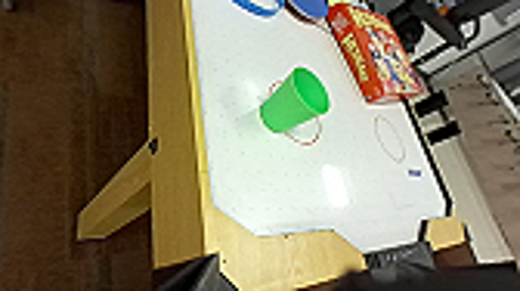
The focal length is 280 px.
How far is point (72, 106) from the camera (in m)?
1.007
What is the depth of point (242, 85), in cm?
45.3
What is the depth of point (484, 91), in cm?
181.1
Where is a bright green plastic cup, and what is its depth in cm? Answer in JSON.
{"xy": [295, 103], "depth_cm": 39.0}
